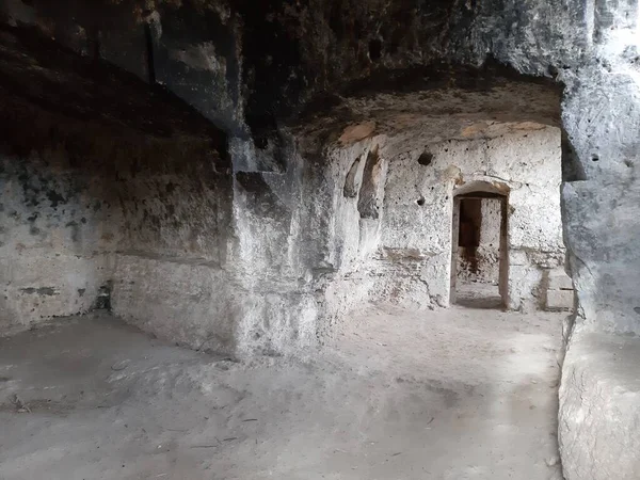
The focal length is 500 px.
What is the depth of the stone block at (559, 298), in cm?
582.4
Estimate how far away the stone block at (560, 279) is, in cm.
582.4
